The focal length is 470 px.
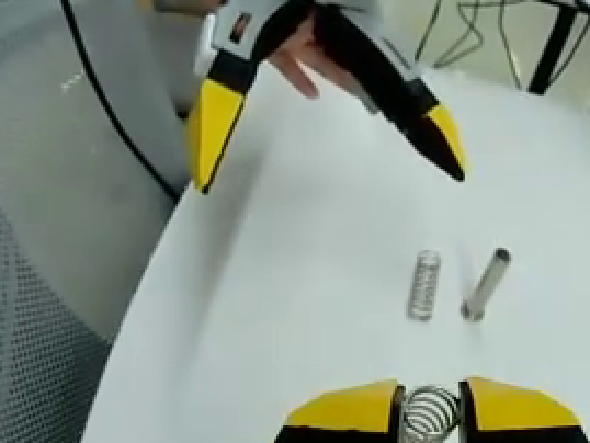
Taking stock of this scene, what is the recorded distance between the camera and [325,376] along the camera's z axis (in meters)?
0.253

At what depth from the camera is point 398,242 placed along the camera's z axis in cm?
33.6

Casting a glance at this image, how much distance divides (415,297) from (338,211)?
94 mm

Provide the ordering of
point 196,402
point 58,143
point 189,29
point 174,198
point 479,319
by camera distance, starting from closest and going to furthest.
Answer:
point 196,402 < point 58,143 < point 479,319 < point 174,198 < point 189,29

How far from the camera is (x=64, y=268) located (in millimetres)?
260

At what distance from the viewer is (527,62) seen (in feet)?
8.614

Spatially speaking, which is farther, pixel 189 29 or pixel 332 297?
pixel 189 29

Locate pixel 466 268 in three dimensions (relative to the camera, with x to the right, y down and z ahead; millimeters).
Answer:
(124, 36, 323)

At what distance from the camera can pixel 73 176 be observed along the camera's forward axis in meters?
0.271

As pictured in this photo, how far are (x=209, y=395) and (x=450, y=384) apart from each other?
0.452ft

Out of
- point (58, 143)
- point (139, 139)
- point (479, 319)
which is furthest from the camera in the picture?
point (139, 139)

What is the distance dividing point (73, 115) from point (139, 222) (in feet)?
0.298

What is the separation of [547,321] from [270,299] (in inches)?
7.51

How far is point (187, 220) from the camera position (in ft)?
1.093

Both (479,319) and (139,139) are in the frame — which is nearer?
(479,319)

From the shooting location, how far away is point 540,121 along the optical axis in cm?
51.1

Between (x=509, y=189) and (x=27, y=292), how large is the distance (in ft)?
1.305

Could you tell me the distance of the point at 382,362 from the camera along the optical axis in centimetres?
26.1

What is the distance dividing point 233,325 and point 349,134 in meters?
0.236

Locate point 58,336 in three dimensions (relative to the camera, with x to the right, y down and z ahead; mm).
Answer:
(-145, 69, 246)

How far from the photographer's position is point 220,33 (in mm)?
216

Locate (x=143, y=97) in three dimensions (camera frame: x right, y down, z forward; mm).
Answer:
(-116, -87, 325)
